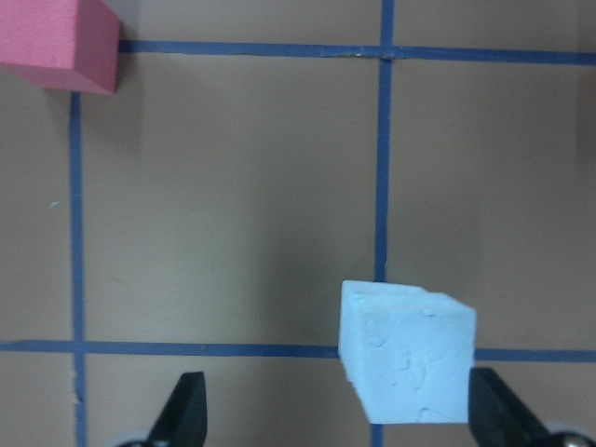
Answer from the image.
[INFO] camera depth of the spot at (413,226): 0.346 meters
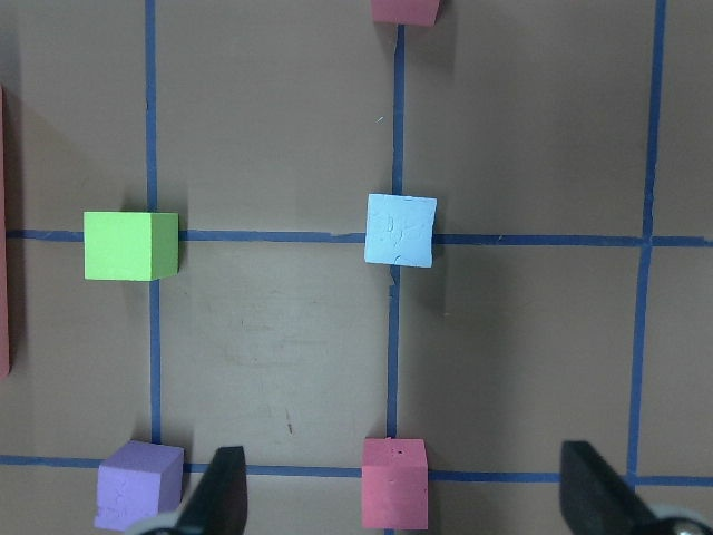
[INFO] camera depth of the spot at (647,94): 0.487 meters
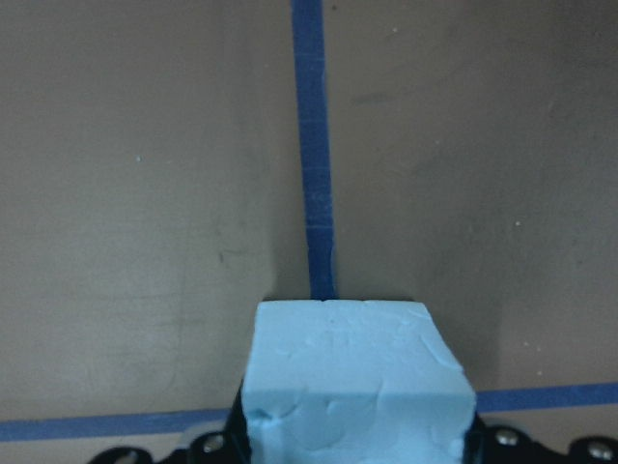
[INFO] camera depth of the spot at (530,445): 0.104 meters
